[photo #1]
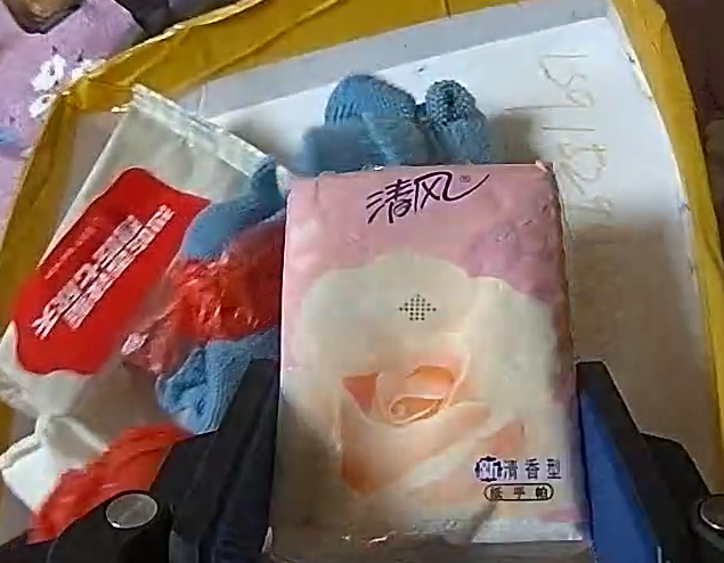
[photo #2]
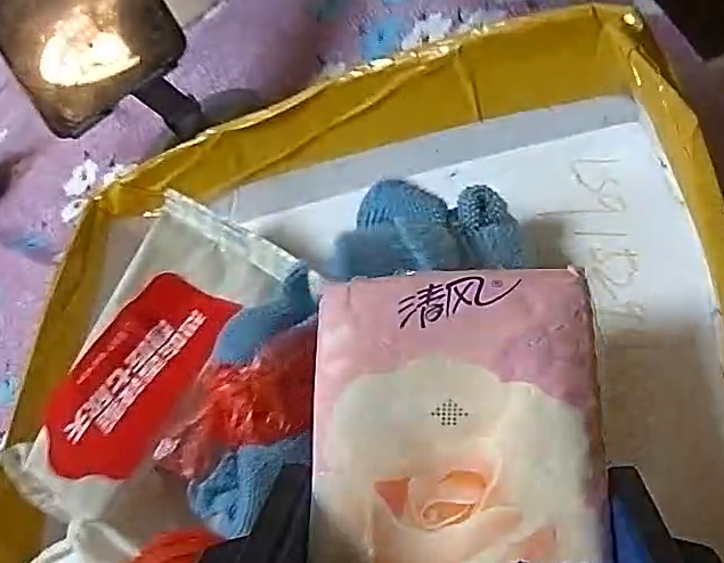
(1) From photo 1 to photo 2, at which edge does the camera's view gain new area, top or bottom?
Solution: top
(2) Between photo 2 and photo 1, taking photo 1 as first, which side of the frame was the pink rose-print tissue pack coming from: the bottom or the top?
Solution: the top
